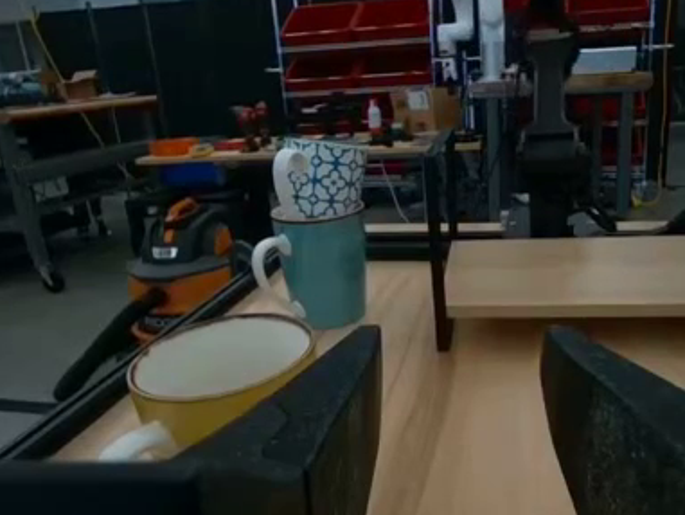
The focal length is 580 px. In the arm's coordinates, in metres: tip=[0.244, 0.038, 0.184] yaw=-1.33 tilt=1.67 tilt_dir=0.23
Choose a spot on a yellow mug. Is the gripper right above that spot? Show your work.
Yellow mug: pixel (209, 370)
Going straight down, the gripper lands: below the image
Offset right in the image ≈ -0.118 m
Offset up in the image ≈ 0.165 m
Image right, in the arm's axes = (cos(yaw), sin(yaw)) = (cos(-1.33), sin(-1.33)) = (0.238, -0.971)
Image up, in the arm's axes = (-sin(yaw), cos(yaw)) = (0.971, 0.238)
Move = offset right * image right + offset up * image up = -0.118 * (0.238, -0.971) + 0.165 * (0.971, 0.238) = (0.132, 0.154) m
New position = tip + move = (0.244, 0.038) + (0.132, 0.154) = (0.376, 0.192) m
Length of the move = sqrt(0.132^2 + 0.154^2) = 0.203 m
Lined up (within 0.02 m)? 0.203 >= 0.02, so no
